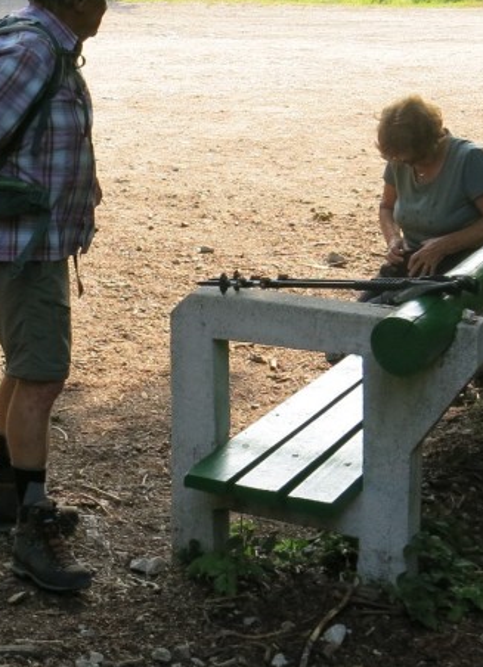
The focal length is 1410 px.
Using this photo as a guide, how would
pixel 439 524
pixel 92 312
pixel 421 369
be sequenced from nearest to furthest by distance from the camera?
pixel 421 369, pixel 439 524, pixel 92 312

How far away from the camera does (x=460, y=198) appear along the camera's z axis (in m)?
4.77

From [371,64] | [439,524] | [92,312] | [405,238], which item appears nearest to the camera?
[439,524]

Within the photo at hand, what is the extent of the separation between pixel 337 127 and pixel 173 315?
6.37 meters

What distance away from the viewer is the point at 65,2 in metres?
3.50

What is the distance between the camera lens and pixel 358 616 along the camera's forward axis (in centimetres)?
353

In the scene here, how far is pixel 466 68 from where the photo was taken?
13.1 m

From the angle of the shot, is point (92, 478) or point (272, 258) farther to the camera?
point (272, 258)

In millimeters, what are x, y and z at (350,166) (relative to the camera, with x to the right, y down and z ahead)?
(665, -1020, 8564)

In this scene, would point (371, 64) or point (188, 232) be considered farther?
point (371, 64)

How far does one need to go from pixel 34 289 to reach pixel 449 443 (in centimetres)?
167

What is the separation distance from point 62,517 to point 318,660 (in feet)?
2.89

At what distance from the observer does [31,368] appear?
3690 mm

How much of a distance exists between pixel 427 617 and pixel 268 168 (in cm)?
528

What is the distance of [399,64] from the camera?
1348 centimetres

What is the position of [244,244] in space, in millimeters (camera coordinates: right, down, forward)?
(14, -438, 6916)

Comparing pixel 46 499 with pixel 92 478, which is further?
pixel 92 478

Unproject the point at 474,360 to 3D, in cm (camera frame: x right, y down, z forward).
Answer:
(54, 6, 331)

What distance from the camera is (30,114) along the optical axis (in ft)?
11.4

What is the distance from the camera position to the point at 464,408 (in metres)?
5.01

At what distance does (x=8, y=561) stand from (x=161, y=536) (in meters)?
0.45

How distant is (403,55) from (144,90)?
3828 mm

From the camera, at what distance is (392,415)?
11.1 ft
